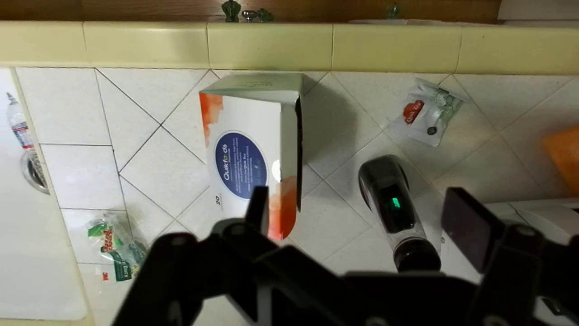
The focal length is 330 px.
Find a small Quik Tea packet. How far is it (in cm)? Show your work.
Location: (428, 113)
Edge pixels: (413, 138), (441, 88)
Span in the image = √((441 - 413)² + (138 - 88)²) = 57 px
True span ≈ 7.6 cm
Distance = focal length · true span / span in the image = 330 · 7.6 / 57 = 44.0 cm
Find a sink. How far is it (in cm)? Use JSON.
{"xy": [36, 253], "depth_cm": 56.8}
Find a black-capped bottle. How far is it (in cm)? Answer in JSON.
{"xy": [397, 212], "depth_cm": 37.0}
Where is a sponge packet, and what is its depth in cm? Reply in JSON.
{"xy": [116, 248], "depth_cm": 51.2}
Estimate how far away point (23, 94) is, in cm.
45.5
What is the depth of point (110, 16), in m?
1.26
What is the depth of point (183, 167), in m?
0.49
